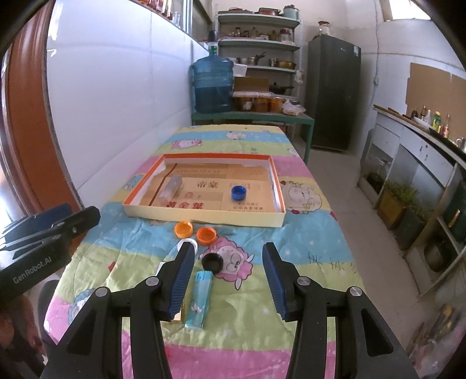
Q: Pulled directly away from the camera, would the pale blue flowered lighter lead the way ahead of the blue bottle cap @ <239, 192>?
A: No
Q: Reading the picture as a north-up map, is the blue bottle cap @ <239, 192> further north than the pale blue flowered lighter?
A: Yes
